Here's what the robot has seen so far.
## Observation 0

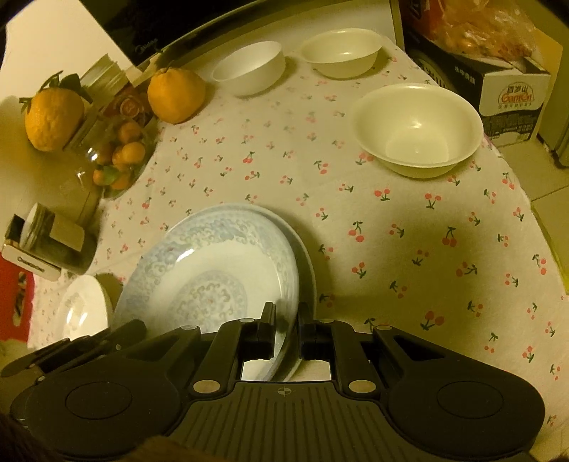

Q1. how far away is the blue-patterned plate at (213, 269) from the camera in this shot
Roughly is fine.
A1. 0.20 metres

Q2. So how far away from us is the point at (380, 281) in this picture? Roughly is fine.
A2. 0.18 metres

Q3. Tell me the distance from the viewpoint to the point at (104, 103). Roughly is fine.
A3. 0.31 metres

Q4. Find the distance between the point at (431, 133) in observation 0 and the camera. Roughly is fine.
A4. 0.21 metres

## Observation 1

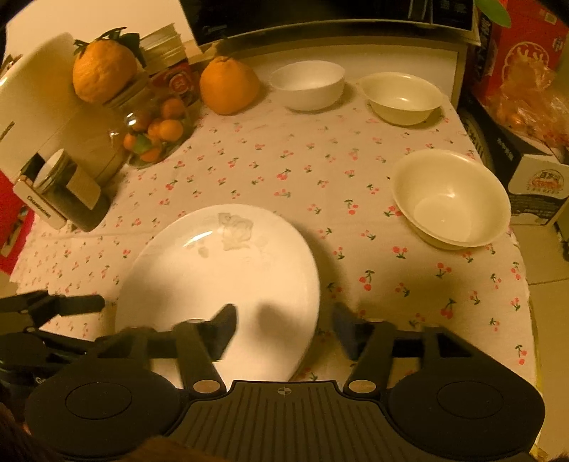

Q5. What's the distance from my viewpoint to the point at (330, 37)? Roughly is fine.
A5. 0.33 metres

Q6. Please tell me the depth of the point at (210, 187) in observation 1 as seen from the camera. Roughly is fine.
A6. 0.30 metres

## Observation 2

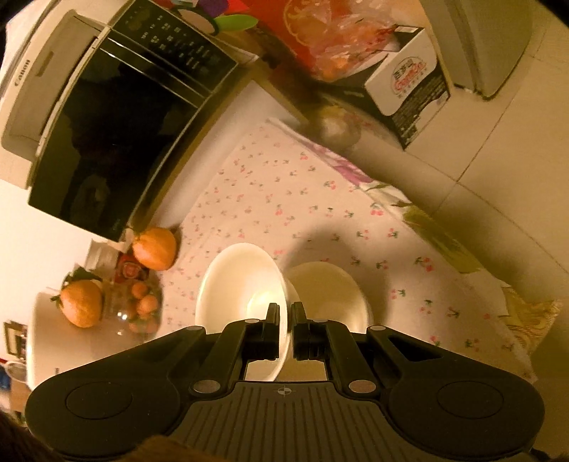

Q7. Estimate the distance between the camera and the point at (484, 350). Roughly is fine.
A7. 0.15 metres

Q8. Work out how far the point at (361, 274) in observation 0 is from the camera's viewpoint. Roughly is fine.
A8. 0.19 metres

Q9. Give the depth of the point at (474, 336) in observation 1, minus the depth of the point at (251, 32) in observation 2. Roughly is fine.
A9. -0.34 metres

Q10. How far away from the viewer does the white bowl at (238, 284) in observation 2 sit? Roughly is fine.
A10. 0.20 metres

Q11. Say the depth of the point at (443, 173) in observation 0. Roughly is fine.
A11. 0.19 metres

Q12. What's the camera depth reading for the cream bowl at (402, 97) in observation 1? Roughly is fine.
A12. 0.32 metres

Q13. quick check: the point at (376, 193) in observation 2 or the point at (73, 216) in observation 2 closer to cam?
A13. the point at (376, 193) in observation 2

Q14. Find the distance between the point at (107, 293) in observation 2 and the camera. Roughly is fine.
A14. 0.43 metres

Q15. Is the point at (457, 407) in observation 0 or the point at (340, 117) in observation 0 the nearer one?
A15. the point at (457, 407) in observation 0

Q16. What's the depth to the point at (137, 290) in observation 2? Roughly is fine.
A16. 0.49 metres

